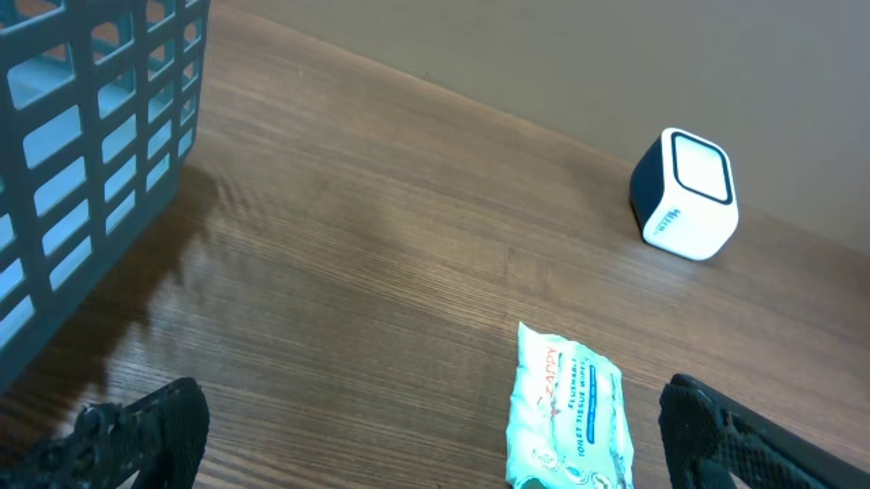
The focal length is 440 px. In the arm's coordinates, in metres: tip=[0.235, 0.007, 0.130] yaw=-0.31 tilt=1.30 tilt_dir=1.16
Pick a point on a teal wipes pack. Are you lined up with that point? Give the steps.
Teal wipes pack: at (568, 440)
Where the gripper would land if lowered vertically: below the image
Offset right in the image ≈ 0.118 m
Offset up in the image ≈ 0.056 m
Image right, in the arm's axes = (cos(yaw), sin(yaw)) = (cos(-0.31), sin(-0.31)) = (0.952, -0.305)
Image up, in the arm's axes = (-sin(yaw), cos(yaw)) = (0.305, 0.952)
Move = offset right × image right + offset up × image up = 0.118 × (0.952, -0.305) + 0.056 × (0.305, 0.952) = (0.129, 0.017) m
Target = tip + move = (0.235, 0.007) + (0.129, 0.017) = (0.364, 0.024) m
Length of the move = √(0.129² + 0.017²) = 0.130 m
Lined up (within 0.02 m)? 0.130 ≥ 0.02, so no
